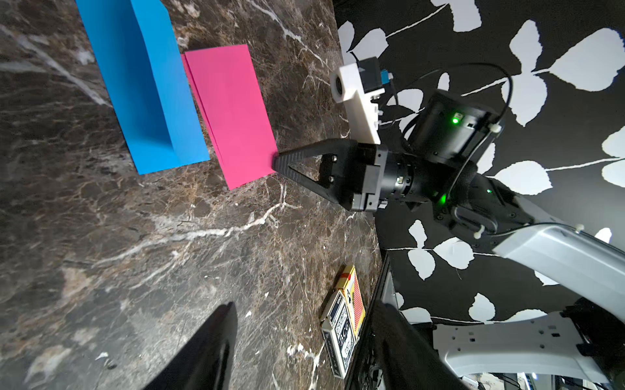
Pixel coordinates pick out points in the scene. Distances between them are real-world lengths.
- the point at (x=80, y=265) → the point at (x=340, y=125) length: 18.3 inches
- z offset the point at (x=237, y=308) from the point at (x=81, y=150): 3.2 inches
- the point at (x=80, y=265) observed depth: 4.9 inches
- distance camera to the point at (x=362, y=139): 9.0 inches
